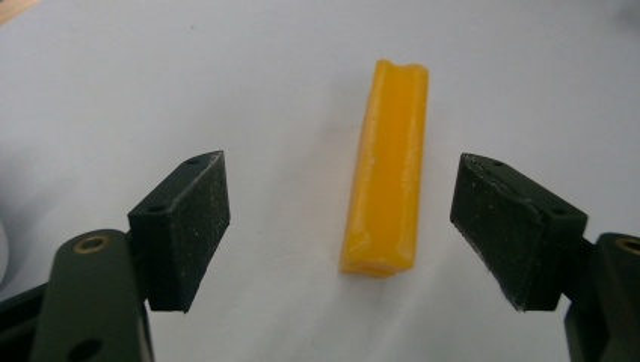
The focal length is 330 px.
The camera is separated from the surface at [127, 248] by 7.0 centimetres.
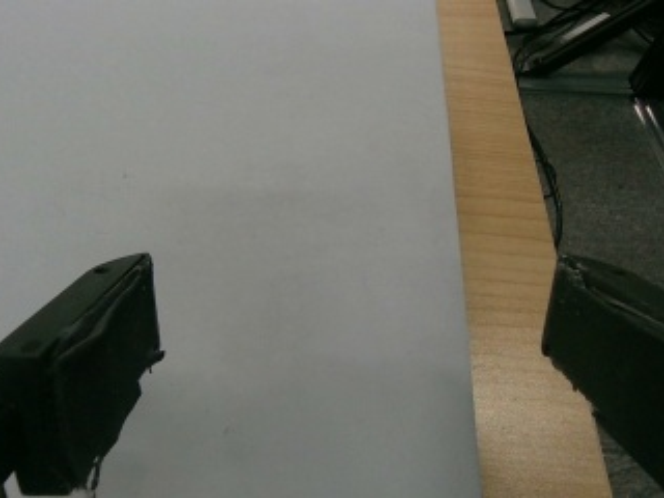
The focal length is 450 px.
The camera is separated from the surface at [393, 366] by 12.1 centimetres.
